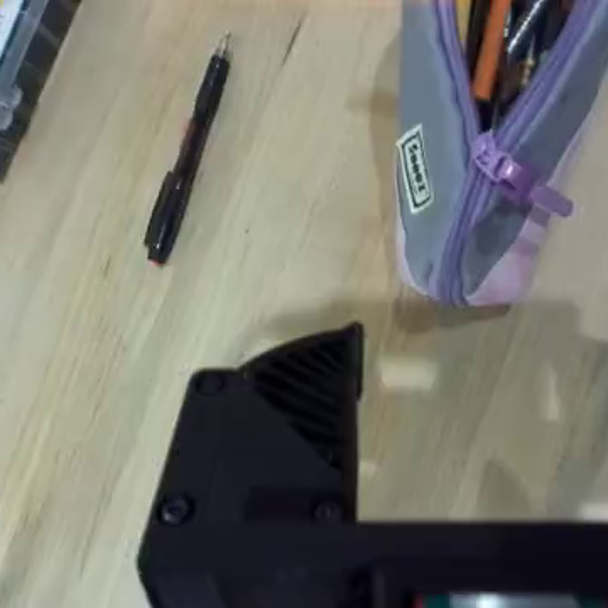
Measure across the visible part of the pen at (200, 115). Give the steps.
True span ≈ 14.6 cm
Edge pixels: (152, 260), (228, 34)
Apparent span = √((228 − 152)² + (260 − 34)²) = 238 px
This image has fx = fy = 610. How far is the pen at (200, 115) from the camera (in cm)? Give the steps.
Depth = focal length × true span ÷ apparent span = 610 × 14.6 ÷ 238 = 37.4 cm
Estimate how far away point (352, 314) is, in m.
0.353
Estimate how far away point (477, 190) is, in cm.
27.1
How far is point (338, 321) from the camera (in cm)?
35.3
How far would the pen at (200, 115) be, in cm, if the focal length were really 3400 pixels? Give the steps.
Depth = focal length × true span ÷ apparent span = 3400 × 14.6 ÷ 238 = 208.6 cm
